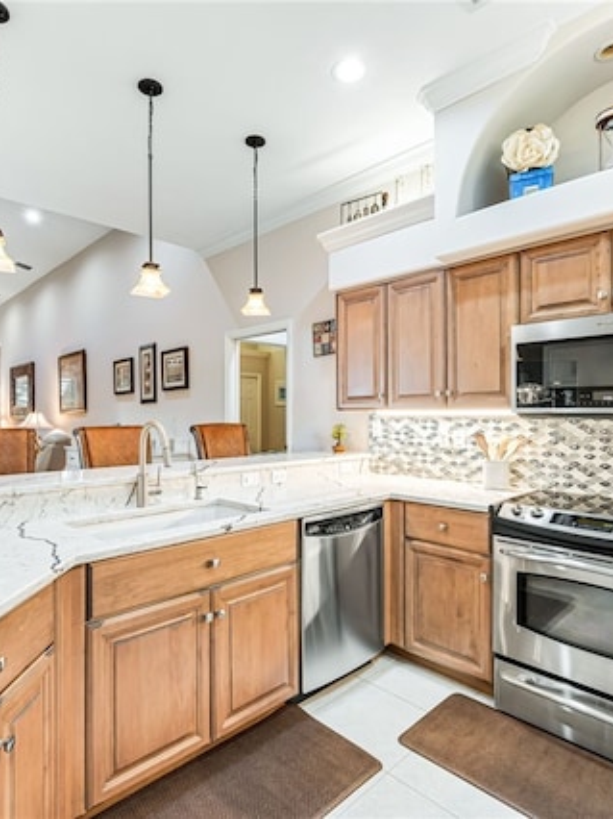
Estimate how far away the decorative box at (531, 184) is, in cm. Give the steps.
Edges: (508, 186), (554, 178)
Real size ≈ 23.0 cm
Size in pixels = √((554 - 508)² + (186 - 178)²) = 47 px
Focal length ≈ 490 px
Depth = focal length · real size / size in pixels = 490 · 23.0 / 47 = 239.8 cm
